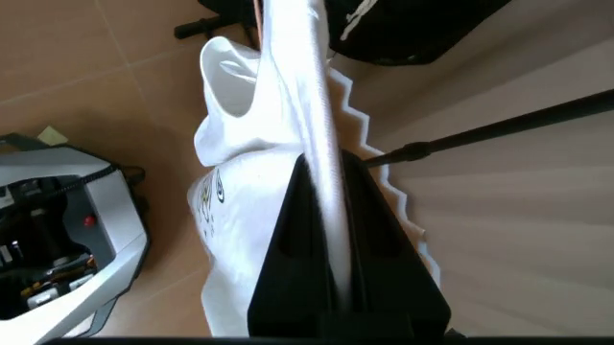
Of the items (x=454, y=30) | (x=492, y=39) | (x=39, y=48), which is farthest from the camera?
(x=39, y=48)

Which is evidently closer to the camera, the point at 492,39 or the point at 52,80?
the point at 492,39

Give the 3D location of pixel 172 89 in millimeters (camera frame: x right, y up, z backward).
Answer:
(-499, 312, -1163)

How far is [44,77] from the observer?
3.372ft

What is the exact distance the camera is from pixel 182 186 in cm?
115.7

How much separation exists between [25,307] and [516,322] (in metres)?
1.493

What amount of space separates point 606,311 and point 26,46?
1.857 m

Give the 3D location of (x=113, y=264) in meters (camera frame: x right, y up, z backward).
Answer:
(-0.541, -0.261, -0.868)

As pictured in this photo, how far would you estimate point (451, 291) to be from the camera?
4.309 feet

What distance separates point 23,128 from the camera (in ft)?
3.263

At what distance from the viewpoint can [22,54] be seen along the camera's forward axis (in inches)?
39.86

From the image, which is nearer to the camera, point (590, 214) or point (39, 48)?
point (590, 214)

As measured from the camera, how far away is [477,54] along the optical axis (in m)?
0.808

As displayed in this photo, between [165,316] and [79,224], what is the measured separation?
465mm

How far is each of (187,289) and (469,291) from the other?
1.086m

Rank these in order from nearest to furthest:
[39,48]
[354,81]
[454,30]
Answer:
[454,30] < [39,48] < [354,81]

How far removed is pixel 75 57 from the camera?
3.484 ft

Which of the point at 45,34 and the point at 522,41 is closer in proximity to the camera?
the point at 522,41

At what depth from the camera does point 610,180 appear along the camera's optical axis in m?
0.629

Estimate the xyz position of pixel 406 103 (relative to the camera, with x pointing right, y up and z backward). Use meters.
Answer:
(0.386, 0.258, -1.166)

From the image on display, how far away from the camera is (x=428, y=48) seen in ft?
1.921

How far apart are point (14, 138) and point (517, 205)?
141.5 cm

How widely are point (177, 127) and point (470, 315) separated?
1.375 meters
